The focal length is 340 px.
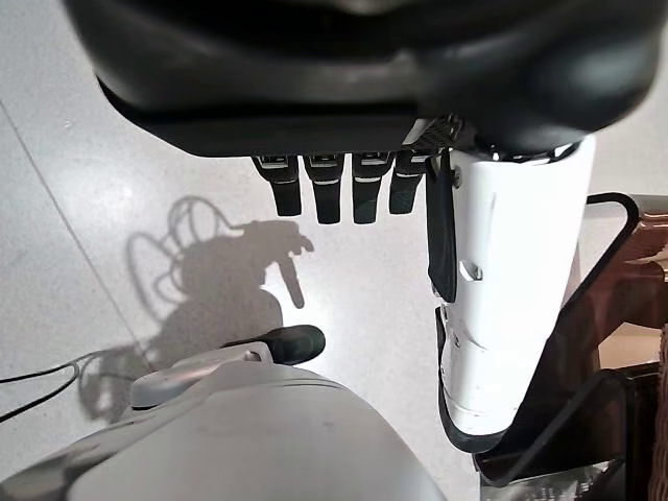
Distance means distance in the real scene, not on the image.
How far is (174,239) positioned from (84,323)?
152mm

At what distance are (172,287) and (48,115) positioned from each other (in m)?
0.259

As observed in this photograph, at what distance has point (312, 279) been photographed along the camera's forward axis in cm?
49.2

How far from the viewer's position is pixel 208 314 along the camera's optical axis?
46.5cm

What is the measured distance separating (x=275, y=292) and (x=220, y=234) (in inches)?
4.33

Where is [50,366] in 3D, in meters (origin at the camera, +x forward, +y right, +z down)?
(0.429, -0.370, 0.153)

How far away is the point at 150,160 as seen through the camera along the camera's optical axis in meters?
0.444

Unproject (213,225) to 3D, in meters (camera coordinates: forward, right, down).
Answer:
(0.463, -0.177, -0.027)

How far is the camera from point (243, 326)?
18.68 inches

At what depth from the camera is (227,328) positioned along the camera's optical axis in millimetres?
470

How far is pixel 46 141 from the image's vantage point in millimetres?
419

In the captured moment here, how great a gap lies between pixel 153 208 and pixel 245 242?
0.408ft

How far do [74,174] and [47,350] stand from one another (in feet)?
0.734

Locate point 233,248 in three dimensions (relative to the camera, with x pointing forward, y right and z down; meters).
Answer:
(0.469, -0.152, 0.005)

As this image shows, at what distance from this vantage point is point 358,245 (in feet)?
1.654

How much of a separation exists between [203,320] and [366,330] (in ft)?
0.763

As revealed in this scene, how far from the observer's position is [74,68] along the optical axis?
0.423 m

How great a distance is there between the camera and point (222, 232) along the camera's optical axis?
0.466m
